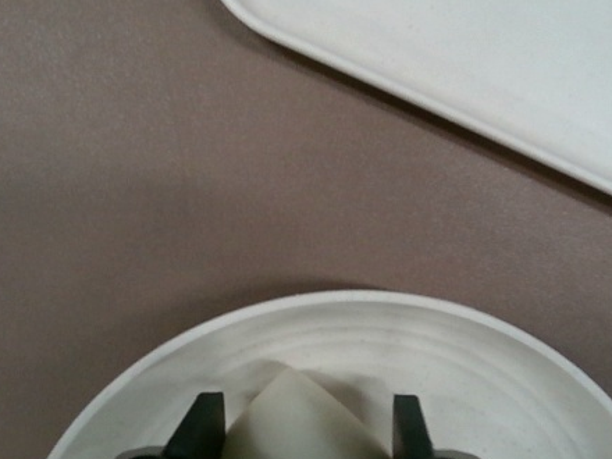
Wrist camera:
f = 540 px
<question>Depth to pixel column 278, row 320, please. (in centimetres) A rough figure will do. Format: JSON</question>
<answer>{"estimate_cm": 16}</answer>
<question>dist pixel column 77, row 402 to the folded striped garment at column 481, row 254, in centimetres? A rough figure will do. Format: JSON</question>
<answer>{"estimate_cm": null}</answer>
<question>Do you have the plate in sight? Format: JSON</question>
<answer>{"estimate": true}</answer>
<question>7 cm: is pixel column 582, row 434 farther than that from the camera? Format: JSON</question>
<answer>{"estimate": true}</answer>
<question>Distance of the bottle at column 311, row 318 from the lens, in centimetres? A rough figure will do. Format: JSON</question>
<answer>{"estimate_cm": null}</answer>
